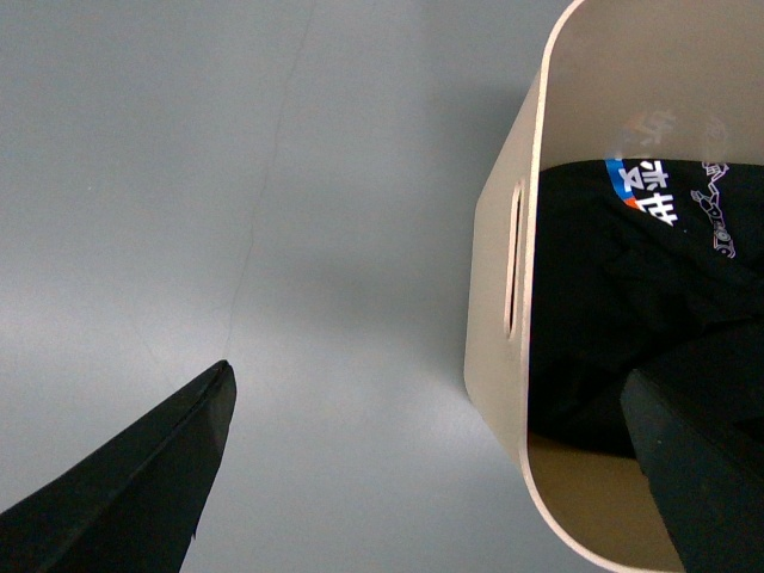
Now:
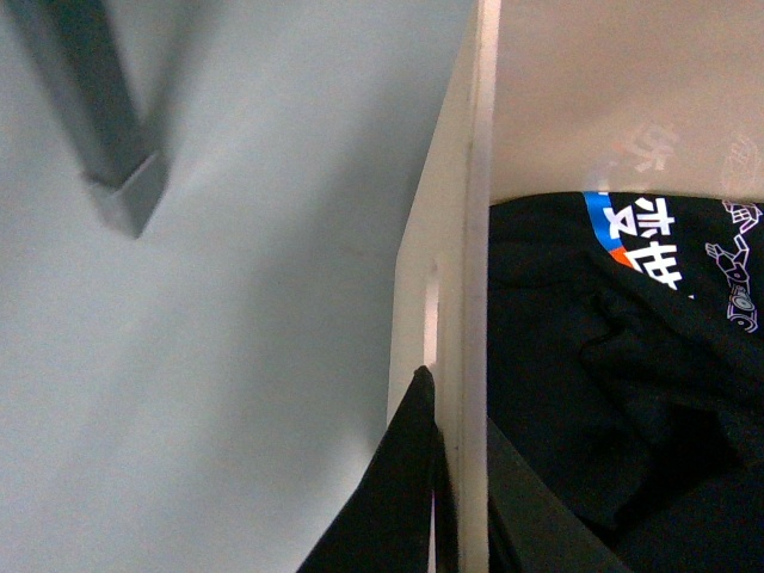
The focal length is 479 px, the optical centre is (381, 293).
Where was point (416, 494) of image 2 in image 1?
on the gripper
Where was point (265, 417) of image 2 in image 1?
[345, 311]
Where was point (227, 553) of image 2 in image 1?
[315, 407]
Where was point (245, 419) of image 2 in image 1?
[330, 312]
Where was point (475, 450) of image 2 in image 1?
on the gripper
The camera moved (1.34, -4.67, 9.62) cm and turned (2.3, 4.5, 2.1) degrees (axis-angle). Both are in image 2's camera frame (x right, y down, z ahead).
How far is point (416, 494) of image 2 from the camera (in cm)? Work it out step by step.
In image 1: it moves with the camera, so can't triangulate
Depth by eye ≈ 6.5 cm
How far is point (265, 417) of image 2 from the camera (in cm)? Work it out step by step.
In image 1: (345, 311)
Lens distortion: small
Corrected for the turn = (345, 311) rotated by (-2.3, -4.5, -2.1) degrees = (308, 333)
Parallax in y = 333 - 417 = -84 px
Pixels from centre = 333 - 293 = 40 px
Depth = (focal length * move down - pixels from centre * move ahead) / parallax = (479 * (-4.67) - 40 * 9.62) / (-84) = (-2236.93 - 384.8) / (-84) = -2621.73 / (-84) = 31.2 cm
